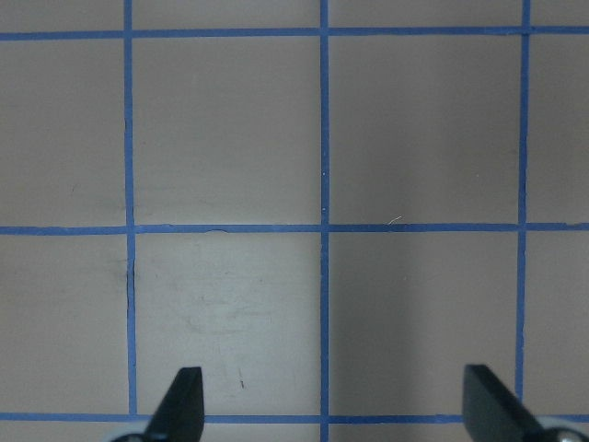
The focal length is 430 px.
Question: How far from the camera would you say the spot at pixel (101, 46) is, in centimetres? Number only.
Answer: 52.2

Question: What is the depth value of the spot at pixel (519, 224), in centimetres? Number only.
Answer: 52.1

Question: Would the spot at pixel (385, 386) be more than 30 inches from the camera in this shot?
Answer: no

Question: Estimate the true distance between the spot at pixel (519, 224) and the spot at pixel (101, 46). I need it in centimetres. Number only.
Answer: 55.7

